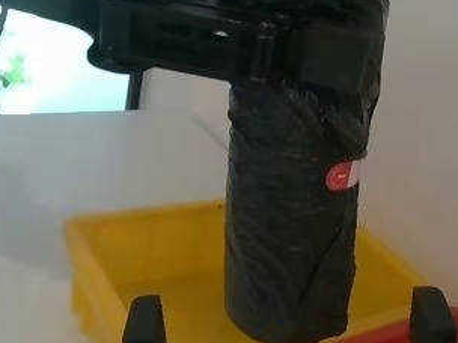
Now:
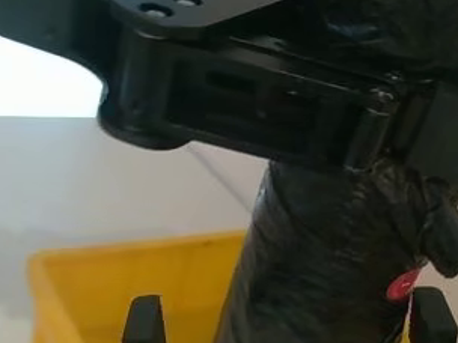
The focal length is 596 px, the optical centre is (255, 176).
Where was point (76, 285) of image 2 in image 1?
[106, 246]
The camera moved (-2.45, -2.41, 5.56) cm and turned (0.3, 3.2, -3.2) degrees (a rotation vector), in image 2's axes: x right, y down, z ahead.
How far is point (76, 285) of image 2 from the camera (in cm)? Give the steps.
Match in image 1: (106, 246)
Lens distortion: small
With the camera's turn undone = (106, 246) rotated by (-0.3, -3.2, 3.2) degrees = (66, 241)
Disparity in y = 241 - 285 = -44 px
Pixels from centre = 241 - 176 = 65 px
Depth = (focal length * move down - pixels from centre * move ahead) / disparity = (596 * (-2.41) - 65 * 5.56) / (-44) = (-1436.36 - 361.4) / (-44) = -1797.76 / (-44) = 40.9 cm
